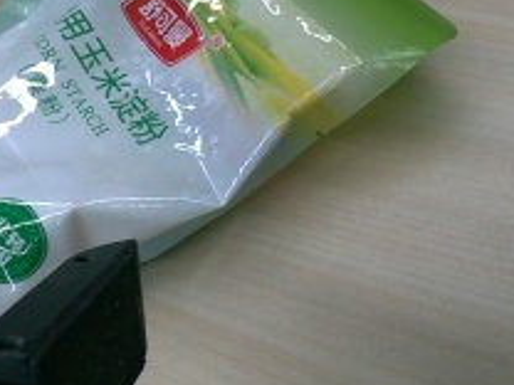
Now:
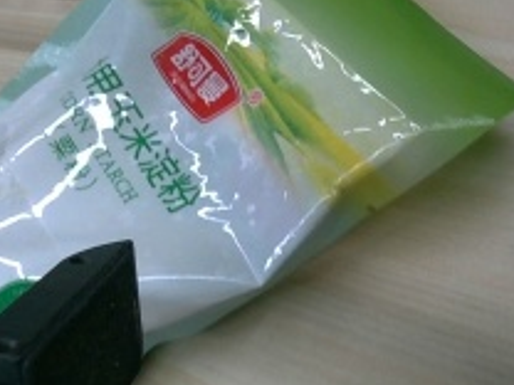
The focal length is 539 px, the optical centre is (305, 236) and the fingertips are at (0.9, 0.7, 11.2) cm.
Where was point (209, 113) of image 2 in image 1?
[175, 56]
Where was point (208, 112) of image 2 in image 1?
[174, 56]
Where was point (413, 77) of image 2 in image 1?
[358, 21]
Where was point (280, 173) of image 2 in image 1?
[239, 107]
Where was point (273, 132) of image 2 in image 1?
[233, 71]
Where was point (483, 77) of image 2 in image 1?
[416, 12]
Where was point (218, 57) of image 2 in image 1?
[183, 7]
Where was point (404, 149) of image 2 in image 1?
[347, 78]
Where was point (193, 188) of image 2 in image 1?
[161, 124]
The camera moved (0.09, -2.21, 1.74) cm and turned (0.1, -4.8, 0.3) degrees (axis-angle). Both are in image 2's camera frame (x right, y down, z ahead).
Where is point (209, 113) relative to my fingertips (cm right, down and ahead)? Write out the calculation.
Match in image 1: (175, 56)
Lens distortion: small
Corrected for the turn = (175, 56) rotated by (-0.1, 4.8, -0.3) degrees = (221, 61)
Shift in y = 61 − 113 = -52 px
Pixels from centre = 61 − 236 = -175 px
Depth = (focal length × move down − pixels from centre × move ahead) ÷ shift = (539 × (-2.21) − (-175) × 1.74) ÷ (-52) = (-1191.19 − (-304.5)) ÷ (-52) = -886.69 ÷ (-52) = 17.1 cm
Right of the camera = (x − centre x) × depth ÷ focal length = (209 − 305) × 17.1 ÷ 539 = -3.0 cm
Down from the camera = (y − centre y) × depth ÷ focal length = (113 − 236) × 17.1 ÷ 539 = -3.9 cm
From the fingertips = (right, down, depth) − fingertips = (-3.0, -3.9, 17.1) − (0.9, 0.7, 11.2) = (-3.9, -4.6, 5.9) cm
Between the fingers? no
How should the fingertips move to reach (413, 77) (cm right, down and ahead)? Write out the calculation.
Match in image 1: (358, 21)
Lens distortion: small
Corrected for the turn = (358, 21) rotated by (-0.1, 4.8, -0.3) degrees = (403, 19)
Shift in y = 19 − 77 = -58 px
Pixels from centre = 19 − 236 = -217 px
Depth = (focal length × move down − pixels from centre × move ahead) ÷ shift = (539 × (-2.21) − (-217) × 1.74) ÷ (-58) = (-1191.19 − (-377.58)) ÷ (-58) = -813.61 ÷ (-58) = 14.0 cm
Right of the camera = (x − centre x) × depth ÷ focal length = (413 − 305) × 14.0 ÷ 539 = 2.8 cm
Down from the camera = (y − centre y) × depth ÷ focal length = (77 − 236) × 14.0 ÷ 539 = -4.1 cm
From the fingertips = (right, down, depth) − fingertips = (2.8, -4.1, 14.0) − (0.9, 0.7, 11.2) = (1.9, -4.8, 2.8) cm
Between the fingers? no
